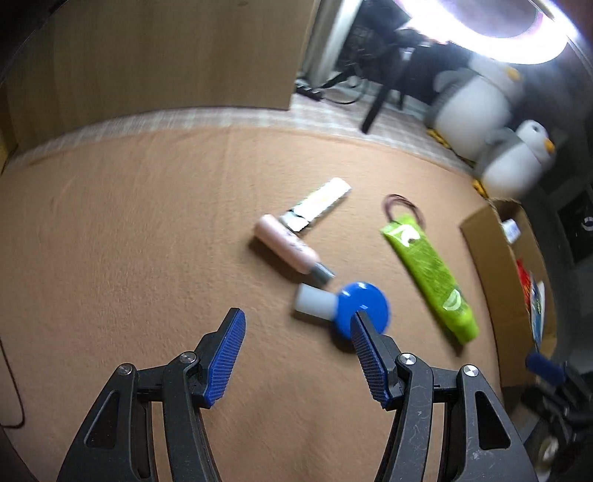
**How far into the scene is the green tube @ [430, 272], counting from the camera?**
20.2 cm.

**Quick one: depth of the blue round-capped bottle @ [346, 305]?**
16.7 cm.

**The pink tube @ [287, 250] is how far from the camera?**
17.0 cm.

**Say the depth of the surface at [315, 255].**
17.3 cm.

**Which has the larger depth value, the tan cloth-covered worktop @ [129, 241] or the surface at [414, 250]?**
The surface at [414, 250].

**Tell me the distance from the viewpoint to the thin patterned stick @ [320, 204].**
20.4 cm.

**For this image, determine the depth of the surface at [318, 413].**
14.2 cm.

